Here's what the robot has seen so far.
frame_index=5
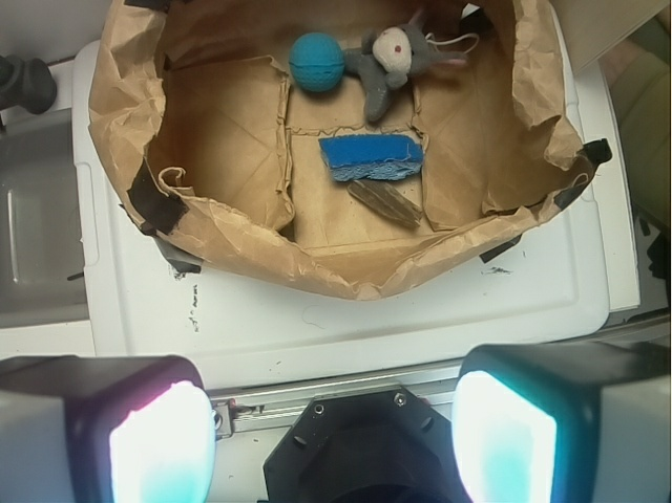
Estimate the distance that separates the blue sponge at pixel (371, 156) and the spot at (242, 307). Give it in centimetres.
14.7 cm
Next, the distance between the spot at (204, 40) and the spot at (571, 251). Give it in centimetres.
33.0 cm
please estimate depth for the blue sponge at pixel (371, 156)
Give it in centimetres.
24.3 cm
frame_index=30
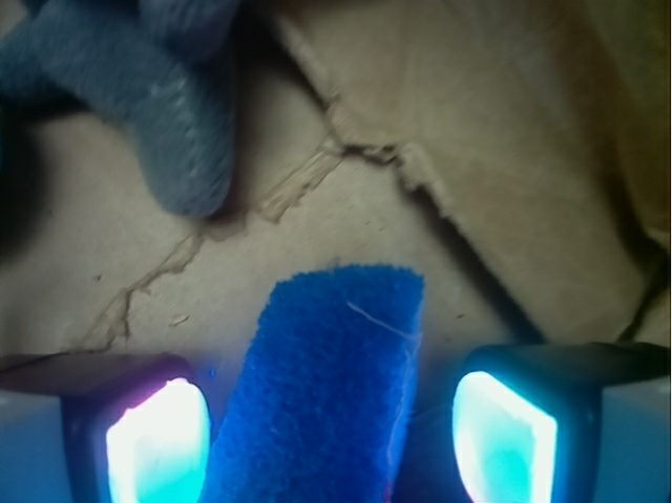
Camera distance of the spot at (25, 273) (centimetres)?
6.7 cm
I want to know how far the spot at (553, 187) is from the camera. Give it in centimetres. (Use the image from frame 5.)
16.8 cm
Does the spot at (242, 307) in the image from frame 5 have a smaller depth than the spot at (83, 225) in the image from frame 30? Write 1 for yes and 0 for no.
0
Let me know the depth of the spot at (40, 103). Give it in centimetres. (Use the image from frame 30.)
6.6 cm
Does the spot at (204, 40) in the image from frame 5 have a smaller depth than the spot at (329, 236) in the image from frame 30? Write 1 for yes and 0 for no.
0
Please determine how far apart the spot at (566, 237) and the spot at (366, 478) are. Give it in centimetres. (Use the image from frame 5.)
23.3 cm
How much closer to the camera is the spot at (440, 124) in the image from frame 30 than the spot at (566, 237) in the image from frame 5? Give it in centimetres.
17.9 cm
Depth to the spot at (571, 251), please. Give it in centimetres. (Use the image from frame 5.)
26.5 cm
